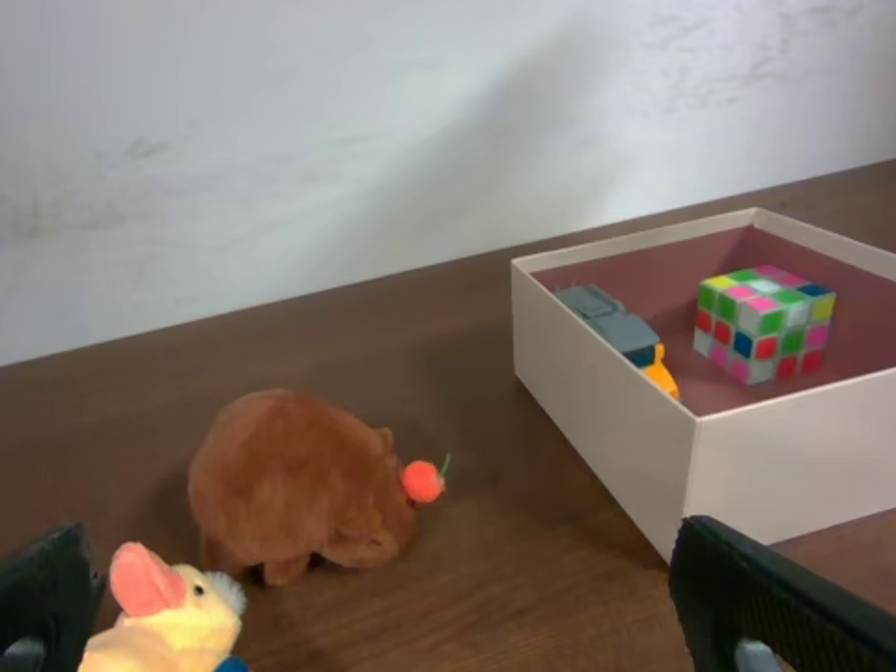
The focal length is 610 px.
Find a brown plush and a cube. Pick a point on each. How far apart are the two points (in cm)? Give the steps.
Brown plush: at (295, 469), depth ≈ 28.3 cm
Cube: at (764, 308), depth ≈ 37.8 cm
Difference across the image ≈ 29.0 cm
Depth difference = 37.8 − 28.3 = 9.5 cm
Straight-line distance = √(difference across the image² + depth difference²) = √(29.0² + 9.5²) = 30.5 cm
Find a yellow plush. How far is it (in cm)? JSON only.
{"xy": [174, 631], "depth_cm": 24.1}
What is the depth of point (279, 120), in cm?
55.1
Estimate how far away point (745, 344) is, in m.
0.391
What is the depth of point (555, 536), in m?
0.315
